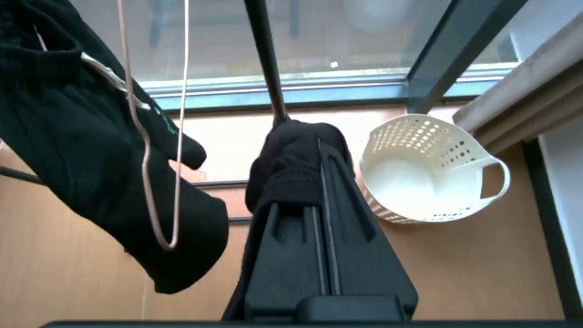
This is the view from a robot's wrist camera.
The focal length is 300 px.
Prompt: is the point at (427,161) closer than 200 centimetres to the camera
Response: yep

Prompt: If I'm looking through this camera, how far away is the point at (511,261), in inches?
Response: 45.5 inches

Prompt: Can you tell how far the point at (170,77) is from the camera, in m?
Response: 1.352 metres

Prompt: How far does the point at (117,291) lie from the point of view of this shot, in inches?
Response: 48.4 inches

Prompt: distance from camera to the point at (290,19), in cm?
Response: 101.4 centimetres

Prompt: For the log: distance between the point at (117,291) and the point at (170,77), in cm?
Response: 95.4 centimetres

